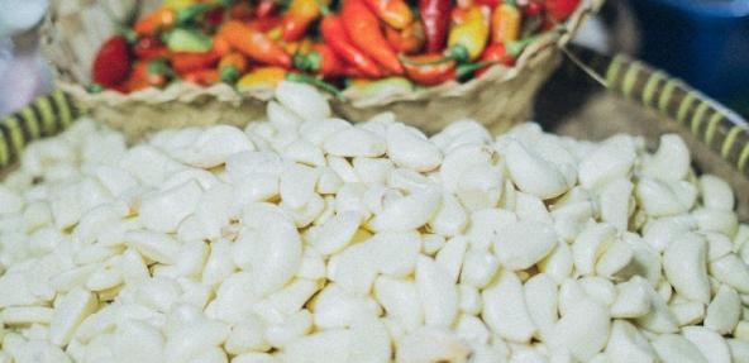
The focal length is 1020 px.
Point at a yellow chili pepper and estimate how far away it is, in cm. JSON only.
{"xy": [468, 37], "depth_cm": 51.0}
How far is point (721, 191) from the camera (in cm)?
45.6
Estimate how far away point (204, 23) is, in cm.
56.9
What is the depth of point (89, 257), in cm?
40.7
